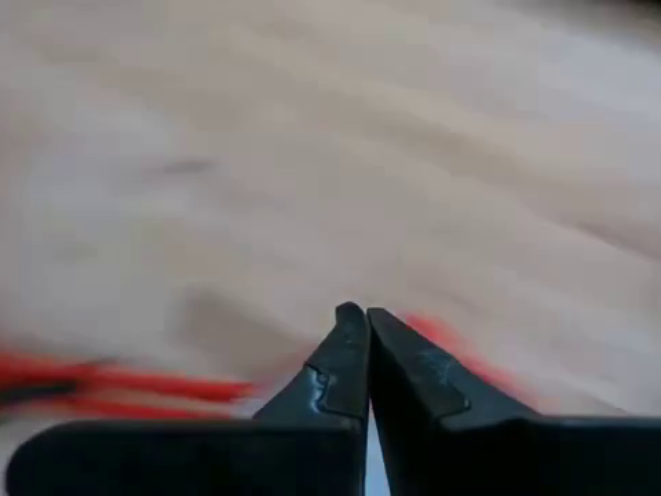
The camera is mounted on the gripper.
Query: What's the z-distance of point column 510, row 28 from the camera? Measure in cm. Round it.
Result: The camera is 29cm from point column 510, row 28.
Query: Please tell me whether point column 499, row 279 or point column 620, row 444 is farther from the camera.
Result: Point column 499, row 279 is further away.
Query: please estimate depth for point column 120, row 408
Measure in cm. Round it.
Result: 31cm from the camera.
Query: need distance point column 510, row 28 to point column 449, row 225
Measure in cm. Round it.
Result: ~13cm
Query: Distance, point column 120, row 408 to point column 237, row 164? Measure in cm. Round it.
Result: Close to 19cm.
